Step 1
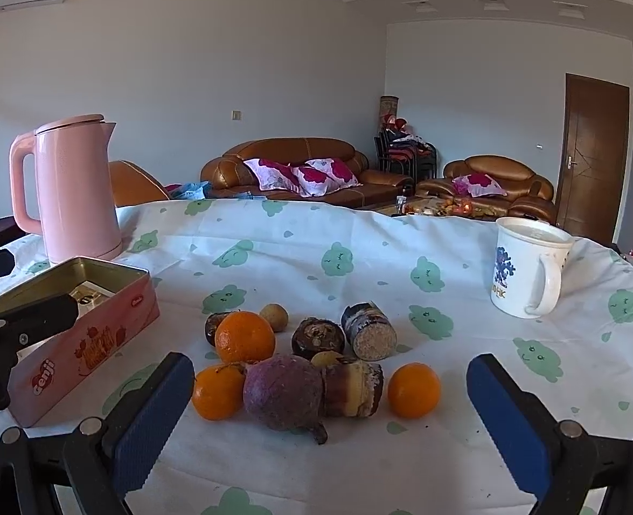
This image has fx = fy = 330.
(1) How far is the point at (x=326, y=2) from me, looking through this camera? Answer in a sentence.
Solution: The z-distance from the camera to the point at (x=326, y=2) is 314.0 cm.
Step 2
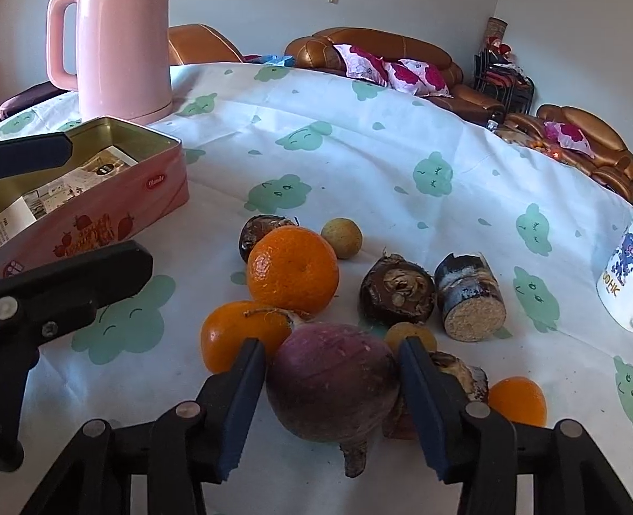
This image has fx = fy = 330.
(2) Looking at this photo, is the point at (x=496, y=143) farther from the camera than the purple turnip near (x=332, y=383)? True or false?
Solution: true
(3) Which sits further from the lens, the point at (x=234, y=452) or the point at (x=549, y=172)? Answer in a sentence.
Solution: Between the point at (x=549, y=172) and the point at (x=234, y=452), the more distant from the lens is the point at (x=549, y=172).
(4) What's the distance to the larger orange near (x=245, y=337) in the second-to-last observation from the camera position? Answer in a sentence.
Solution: From where the picture was taken, the larger orange near (x=245, y=337) in the second-to-last observation is about 23.6 cm away.
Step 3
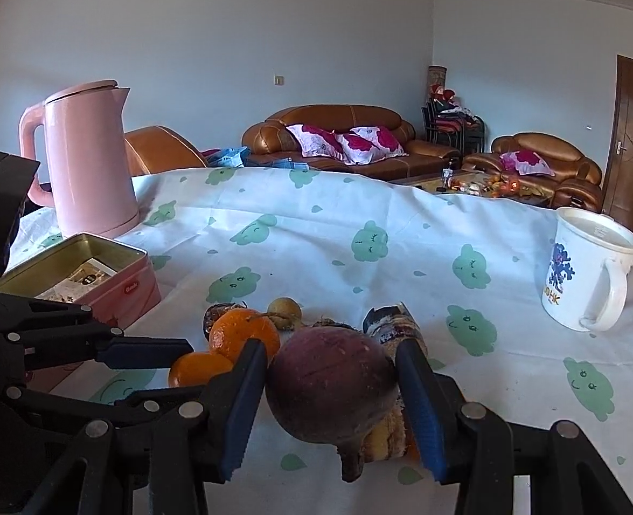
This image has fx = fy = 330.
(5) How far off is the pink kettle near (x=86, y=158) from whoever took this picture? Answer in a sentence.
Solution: The z-distance from the camera to the pink kettle near (x=86, y=158) is 36.1 cm.
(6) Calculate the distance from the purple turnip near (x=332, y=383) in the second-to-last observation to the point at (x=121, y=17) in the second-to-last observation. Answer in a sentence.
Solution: The estimated distance from the point at (x=121, y=17) in the second-to-last observation to the purple turnip near (x=332, y=383) in the second-to-last observation is 43.0 cm.
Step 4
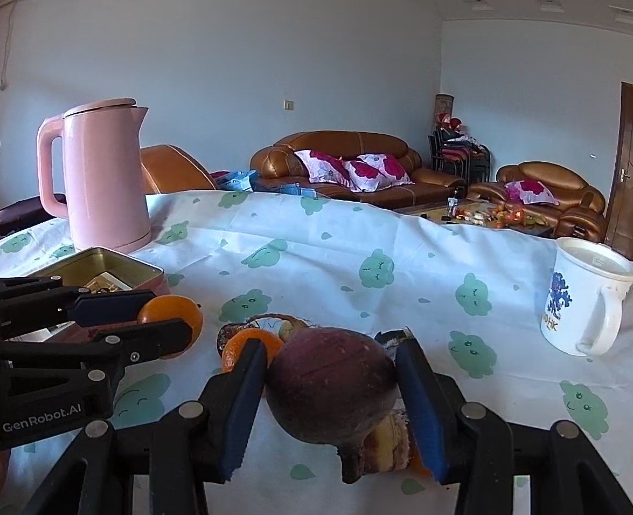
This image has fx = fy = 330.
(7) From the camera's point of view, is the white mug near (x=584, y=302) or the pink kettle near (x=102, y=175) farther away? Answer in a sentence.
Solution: Out of the pink kettle near (x=102, y=175) and the white mug near (x=584, y=302), the one further from the camera is the pink kettle.
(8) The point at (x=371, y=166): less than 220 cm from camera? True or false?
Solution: false
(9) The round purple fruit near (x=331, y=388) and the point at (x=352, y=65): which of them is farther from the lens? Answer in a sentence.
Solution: When the round purple fruit near (x=331, y=388) and the point at (x=352, y=65) are compared by camera distance, the farther is the point at (x=352, y=65).
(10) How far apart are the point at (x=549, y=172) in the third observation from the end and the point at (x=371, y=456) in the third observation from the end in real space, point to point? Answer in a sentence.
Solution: As the crow flies, the point at (x=549, y=172) in the third observation from the end to the point at (x=371, y=456) in the third observation from the end is 34.2 cm.
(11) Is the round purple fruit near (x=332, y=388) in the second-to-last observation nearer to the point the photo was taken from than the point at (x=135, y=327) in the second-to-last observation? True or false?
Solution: true
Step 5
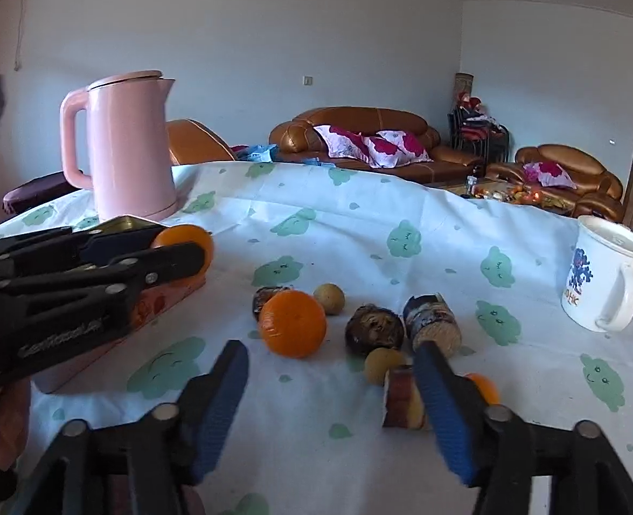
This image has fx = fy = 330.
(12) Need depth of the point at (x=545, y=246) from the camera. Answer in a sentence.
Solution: The camera depth at the point at (x=545, y=246) is 33.9 cm.
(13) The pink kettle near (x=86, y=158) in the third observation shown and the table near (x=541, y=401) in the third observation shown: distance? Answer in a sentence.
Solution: Measured point to point, the pink kettle near (x=86, y=158) in the third observation shown and the table near (x=541, y=401) in the third observation shown are 55.9 cm apart.
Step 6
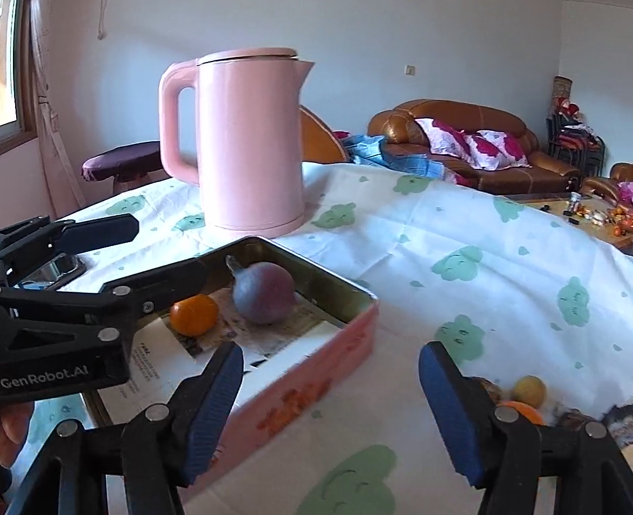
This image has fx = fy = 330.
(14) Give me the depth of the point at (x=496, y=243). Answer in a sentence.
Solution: The camera sees the point at (x=496, y=243) at a depth of 34.6 cm.
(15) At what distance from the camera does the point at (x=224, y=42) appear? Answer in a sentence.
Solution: The estimated depth of the point at (x=224, y=42) from the camera is 195.2 cm.
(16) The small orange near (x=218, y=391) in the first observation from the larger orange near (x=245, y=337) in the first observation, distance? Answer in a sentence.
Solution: The real-world distance between the small orange near (x=218, y=391) in the first observation and the larger orange near (x=245, y=337) in the first observation is approximately 5.2 cm.
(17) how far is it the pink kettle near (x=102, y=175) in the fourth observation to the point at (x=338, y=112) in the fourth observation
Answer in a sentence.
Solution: The straight-line distance between the pink kettle near (x=102, y=175) in the fourth observation and the point at (x=338, y=112) in the fourth observation is 317.6 cm.
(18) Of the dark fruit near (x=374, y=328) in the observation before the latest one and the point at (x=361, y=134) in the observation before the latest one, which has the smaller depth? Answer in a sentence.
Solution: Of the point at (x=361, y=134) in the observation before the latest one and the dark fruit near (x=374, y=328) in the observation before the latest one, the one nearer the lens is the dark fruit near (x=374, y=328) in the observation before the latest one.
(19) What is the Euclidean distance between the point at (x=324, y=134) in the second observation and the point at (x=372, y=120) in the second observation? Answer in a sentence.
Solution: The distance separating the point at (x=324, y=134) in the second observation and the point at (x=372, y=120) in the second observation is roughly 6.0 cm.
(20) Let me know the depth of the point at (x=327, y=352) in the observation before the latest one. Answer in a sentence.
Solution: From where the picture was taken, the point at (x=327, y=352) in the observation before the latest one is about 23.4 cm away.
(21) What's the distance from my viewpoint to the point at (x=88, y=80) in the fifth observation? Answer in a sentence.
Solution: The point at (x=88, y=80) in the fifth observation is at a depth of 171.5 cm.
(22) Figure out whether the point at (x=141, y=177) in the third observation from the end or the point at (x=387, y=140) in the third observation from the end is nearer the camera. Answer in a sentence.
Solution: Of the point at (x=387, y=140) in the third observation from the end and the point at (x=141, y=177) in the third observation from the end, nearest the camera position is the point at (x=141, y=177) in the third observation from the end.
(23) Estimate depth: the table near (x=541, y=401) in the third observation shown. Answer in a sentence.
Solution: From where the picture was taken, the table near (x=541, y=401) in the third observation shown is about 17.3 cm away.
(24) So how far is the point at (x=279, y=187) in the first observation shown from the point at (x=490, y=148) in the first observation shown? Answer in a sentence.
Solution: The estimated distance from the point at (x=490, y=148) in the first observation shown to the point at (x=279, y=187) in the first observation shown is 283.8 cm.
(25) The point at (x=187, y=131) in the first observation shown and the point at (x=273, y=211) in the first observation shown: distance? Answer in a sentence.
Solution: A string stretched from the point at (x=187, y=131) in the first observation shown to the point at (x=273, y=211) in the first observation shown would measure 249.9 cm.
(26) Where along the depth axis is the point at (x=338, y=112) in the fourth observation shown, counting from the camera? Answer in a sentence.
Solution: The point at (x=338, y=112) in the fourth observation shown is at a depth of 319.8 cm.
